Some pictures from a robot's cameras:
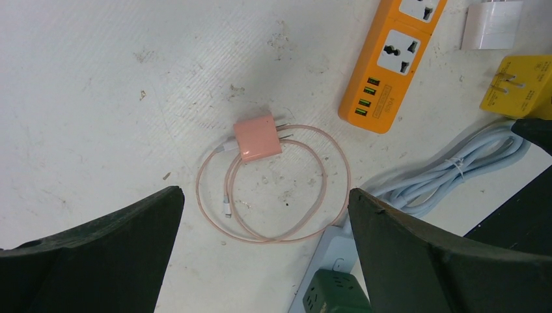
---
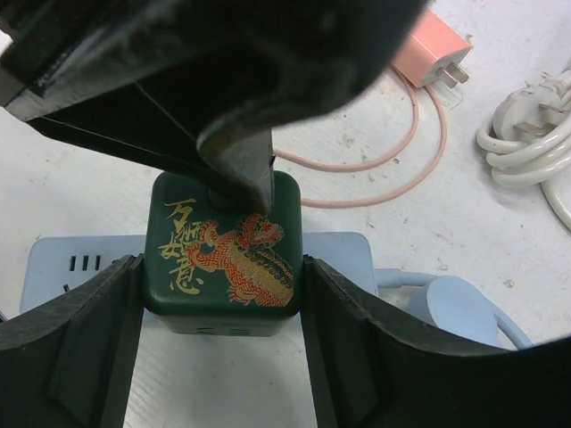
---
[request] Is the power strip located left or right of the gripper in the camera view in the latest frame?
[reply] Left.
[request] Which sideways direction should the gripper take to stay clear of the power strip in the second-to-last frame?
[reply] Left.
